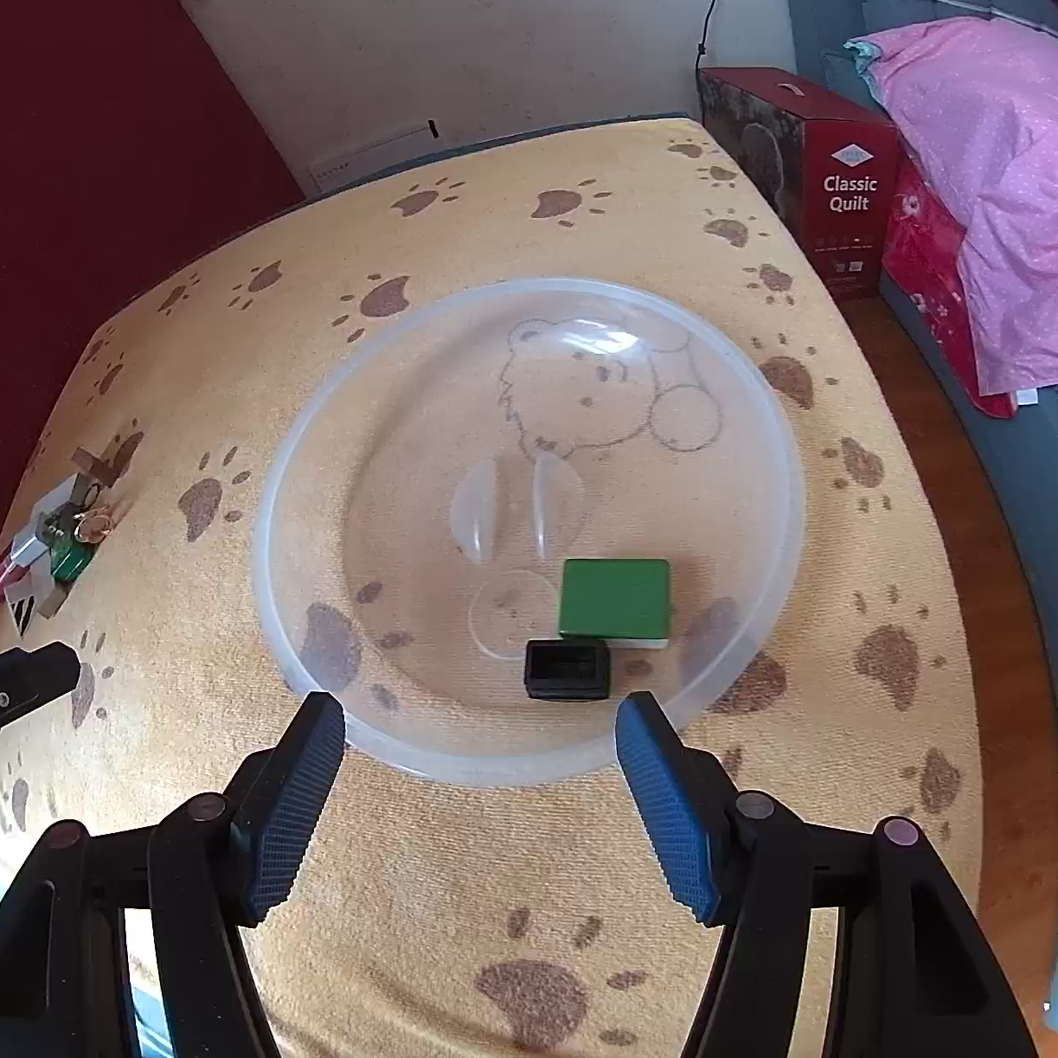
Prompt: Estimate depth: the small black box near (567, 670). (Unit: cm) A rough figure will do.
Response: About 18cm.

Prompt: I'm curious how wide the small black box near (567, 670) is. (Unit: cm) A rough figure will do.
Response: About 3cm, judging by the image.

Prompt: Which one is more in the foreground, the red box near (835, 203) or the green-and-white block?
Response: the green-and-white block

